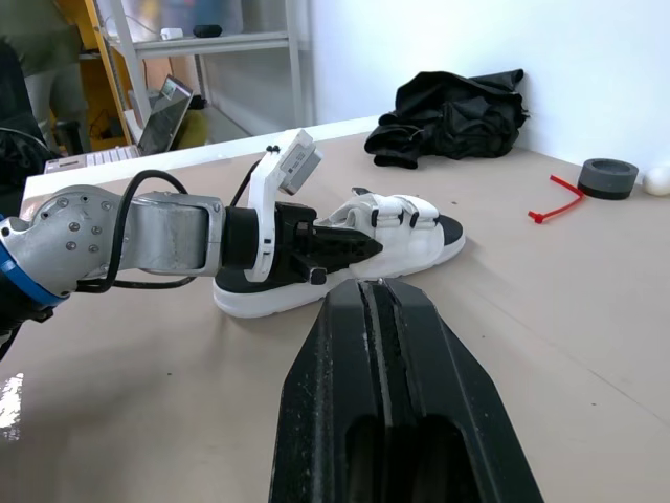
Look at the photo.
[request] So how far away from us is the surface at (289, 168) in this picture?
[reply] 0.315 m.
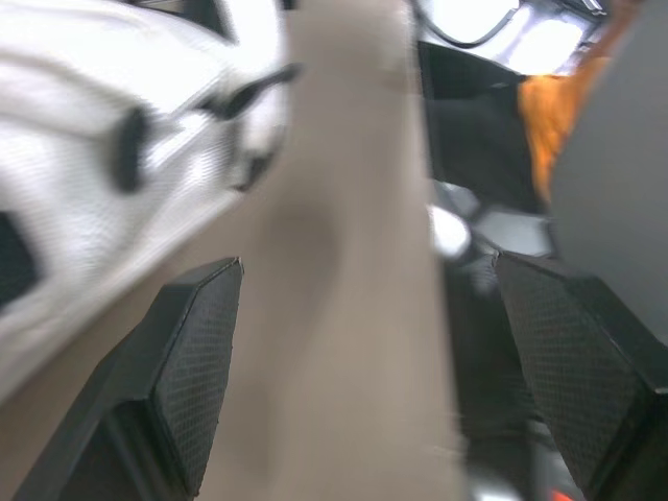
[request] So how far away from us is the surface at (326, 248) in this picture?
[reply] 0.157 m.
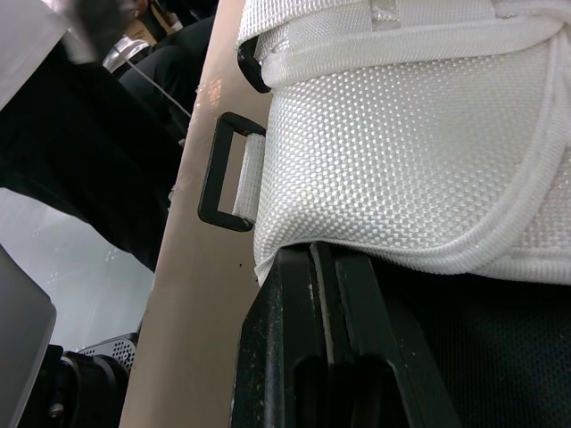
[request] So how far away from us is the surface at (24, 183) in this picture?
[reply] 0.688 m.
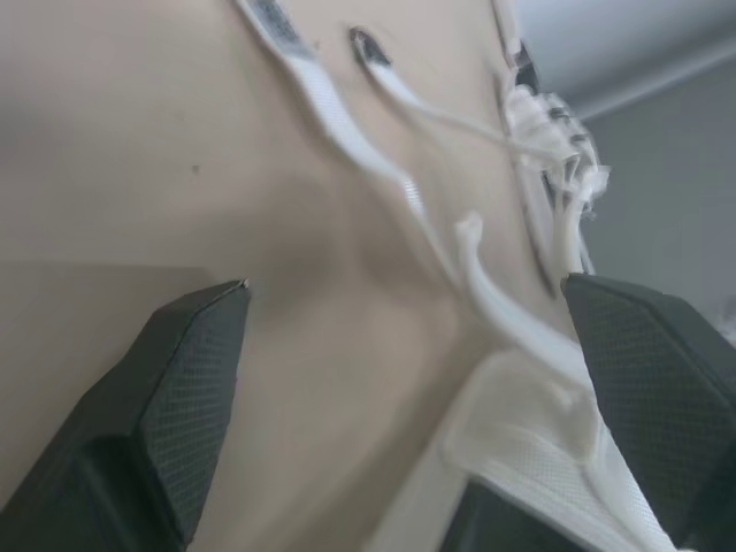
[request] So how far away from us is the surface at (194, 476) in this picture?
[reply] 0.069 m.
